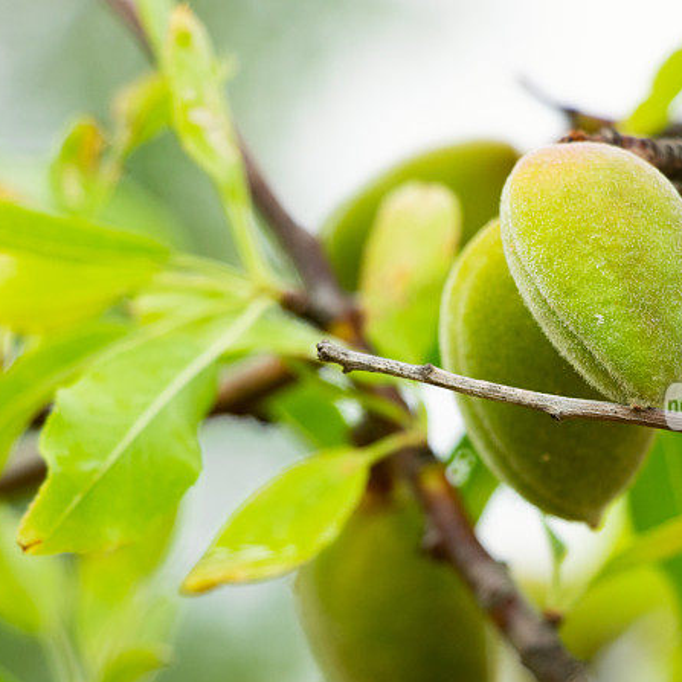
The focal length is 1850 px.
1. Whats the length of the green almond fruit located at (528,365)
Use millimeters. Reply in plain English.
About 38 millimetres, I think.
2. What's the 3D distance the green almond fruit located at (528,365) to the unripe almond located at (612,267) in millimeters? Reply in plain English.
25 millimetres or so.
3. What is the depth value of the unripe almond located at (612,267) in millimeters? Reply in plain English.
It's roughly 213 millimetres from the lens.
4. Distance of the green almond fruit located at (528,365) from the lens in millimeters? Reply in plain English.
234 millimetres or so.
